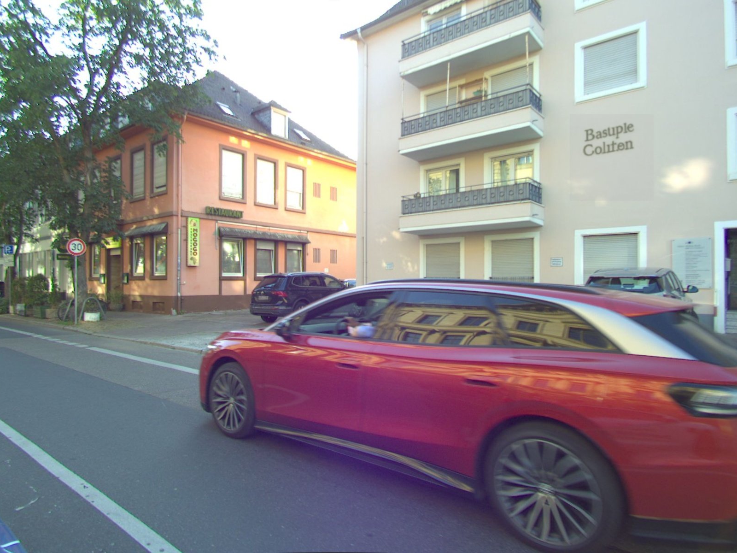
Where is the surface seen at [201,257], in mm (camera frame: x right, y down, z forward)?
(-7307, -811, 19611)

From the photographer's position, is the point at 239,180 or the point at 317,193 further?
the point at 317,193

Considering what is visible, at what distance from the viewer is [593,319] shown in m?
2.92

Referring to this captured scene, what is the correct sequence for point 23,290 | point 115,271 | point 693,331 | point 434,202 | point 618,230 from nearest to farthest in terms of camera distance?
point 693,331 → point 618,230 → point 434,202 → point 23,290 → point 115,271

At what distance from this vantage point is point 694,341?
2.38 metres

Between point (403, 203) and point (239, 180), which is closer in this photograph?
point (403, 203)

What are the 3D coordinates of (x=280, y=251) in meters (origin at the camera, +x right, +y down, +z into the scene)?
(-4.52, -1.26, 23.30)

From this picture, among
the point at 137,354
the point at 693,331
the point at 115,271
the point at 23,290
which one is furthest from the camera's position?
the point at 115,271

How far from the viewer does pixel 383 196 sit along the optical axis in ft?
58.9

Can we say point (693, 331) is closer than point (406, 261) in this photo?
Yes

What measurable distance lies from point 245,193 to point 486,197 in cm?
1205

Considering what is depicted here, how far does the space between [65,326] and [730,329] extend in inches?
707

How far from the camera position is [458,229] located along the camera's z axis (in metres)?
15.4

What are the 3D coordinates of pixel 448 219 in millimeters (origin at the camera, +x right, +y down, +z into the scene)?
(2530, -1782, 14859)

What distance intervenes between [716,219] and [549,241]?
12.8ft

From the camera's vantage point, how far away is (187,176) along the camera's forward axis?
1918 centimetres

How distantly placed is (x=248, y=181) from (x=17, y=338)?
11.8 m

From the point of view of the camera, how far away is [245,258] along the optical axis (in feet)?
70.4

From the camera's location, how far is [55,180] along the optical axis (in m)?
17.2

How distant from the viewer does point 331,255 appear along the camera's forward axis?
1047 inches

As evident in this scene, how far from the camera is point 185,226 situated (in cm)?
1904

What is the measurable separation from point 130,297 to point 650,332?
72.6 ft

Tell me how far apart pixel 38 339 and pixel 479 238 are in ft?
44.7
